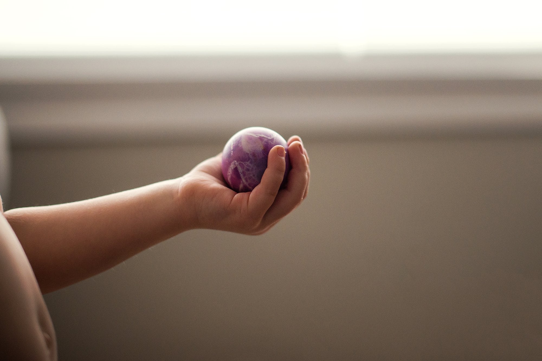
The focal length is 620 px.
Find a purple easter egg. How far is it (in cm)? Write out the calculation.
Pixel: (250, 157)
Edges: (227, 184), (273, 130)
Span in the image = sqrt((273 - 227)**2 + (184 - 130)**2) = 71 px
Actual span ~ 4.4 cm
Depth = focal length * actual span / span in the image = 620 * 4.4 / 71 = 38.4 cm
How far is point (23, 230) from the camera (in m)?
0.360
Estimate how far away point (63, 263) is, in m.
0.363
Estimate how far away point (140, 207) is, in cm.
37.8
